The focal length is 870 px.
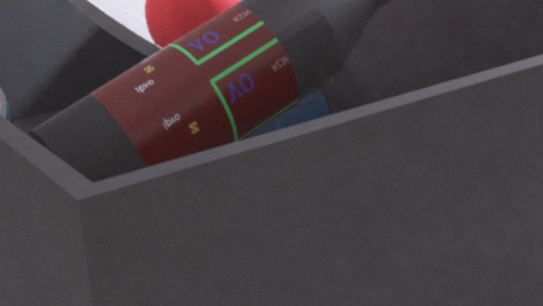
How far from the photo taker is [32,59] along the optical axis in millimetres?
904

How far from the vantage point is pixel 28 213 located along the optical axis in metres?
0.370

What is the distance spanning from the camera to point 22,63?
89.8 centimetres

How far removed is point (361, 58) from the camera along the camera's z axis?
0.771 meters

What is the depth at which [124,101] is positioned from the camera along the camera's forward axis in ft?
1.637

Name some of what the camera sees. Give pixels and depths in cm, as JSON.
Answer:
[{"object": "bottle", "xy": [234, 67], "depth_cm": 51.7}]

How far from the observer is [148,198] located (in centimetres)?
33.0

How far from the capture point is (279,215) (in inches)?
14.68

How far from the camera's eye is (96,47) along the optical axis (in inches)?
37.15
